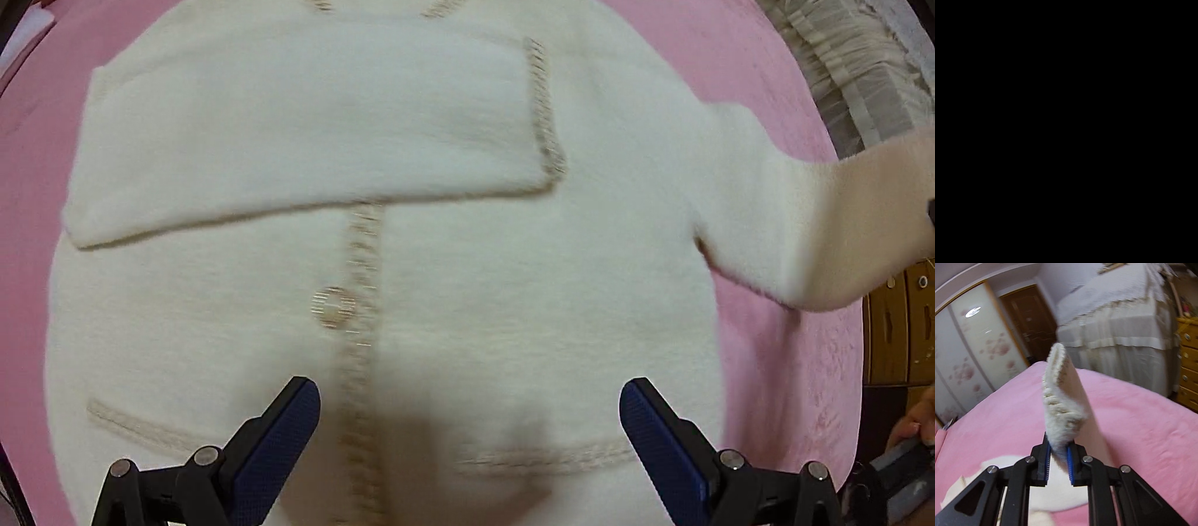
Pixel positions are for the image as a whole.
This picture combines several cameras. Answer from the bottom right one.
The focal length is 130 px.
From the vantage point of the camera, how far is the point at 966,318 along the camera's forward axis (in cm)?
126.5

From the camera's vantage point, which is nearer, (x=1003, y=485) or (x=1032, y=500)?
(x=1003, y=485)

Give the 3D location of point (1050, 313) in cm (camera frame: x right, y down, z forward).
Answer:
(-32.2, -180.7, 238.7)

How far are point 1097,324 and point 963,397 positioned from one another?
227.1 cm

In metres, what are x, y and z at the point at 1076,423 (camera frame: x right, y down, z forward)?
(0.007, 0.019, 0.083)

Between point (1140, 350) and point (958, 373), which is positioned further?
point (958, 373)

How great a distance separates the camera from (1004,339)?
1743mm

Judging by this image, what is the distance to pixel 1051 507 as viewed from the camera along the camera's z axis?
0.661 feet

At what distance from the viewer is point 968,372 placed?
1.60 metres

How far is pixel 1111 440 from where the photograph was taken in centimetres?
31.1

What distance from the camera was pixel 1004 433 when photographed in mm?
531

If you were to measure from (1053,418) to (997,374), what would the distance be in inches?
84.94

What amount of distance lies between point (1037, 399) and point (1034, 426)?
21.3cm

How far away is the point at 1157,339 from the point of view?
23.27 inches

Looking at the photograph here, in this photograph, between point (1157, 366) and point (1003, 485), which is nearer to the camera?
point (1003, 485)

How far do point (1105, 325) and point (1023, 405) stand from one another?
0.90m

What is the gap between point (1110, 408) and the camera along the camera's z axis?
41.2 cm
